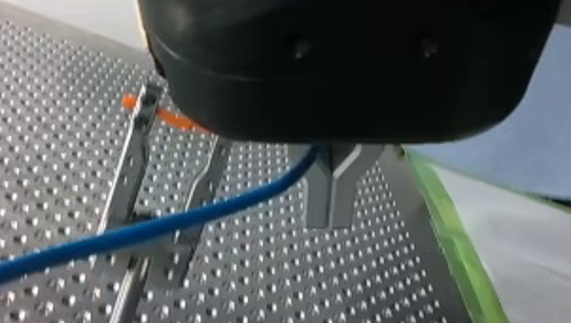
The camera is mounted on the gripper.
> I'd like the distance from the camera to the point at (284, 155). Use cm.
60.2cm.
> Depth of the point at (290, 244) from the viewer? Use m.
0.451m.
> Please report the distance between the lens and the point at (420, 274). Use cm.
48.6cm.
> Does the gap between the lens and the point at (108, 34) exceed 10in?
Yes.
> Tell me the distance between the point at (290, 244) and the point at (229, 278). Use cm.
8.1cm.
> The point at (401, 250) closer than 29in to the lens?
Yes.
